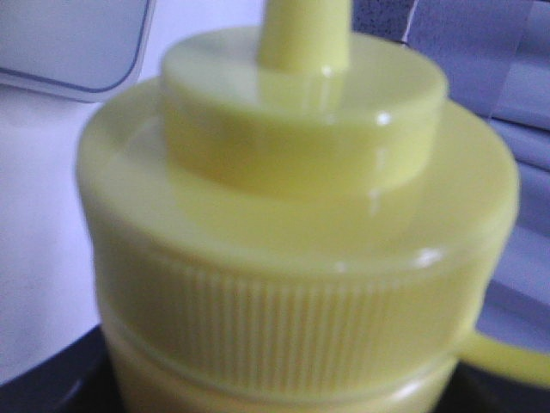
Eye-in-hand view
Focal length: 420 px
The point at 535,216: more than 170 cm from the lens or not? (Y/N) N
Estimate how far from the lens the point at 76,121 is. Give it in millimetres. Roughly 215 mm
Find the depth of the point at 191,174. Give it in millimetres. Roughly 75 mm
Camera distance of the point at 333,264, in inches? Roughly 2.4 in
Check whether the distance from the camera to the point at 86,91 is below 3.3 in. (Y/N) N
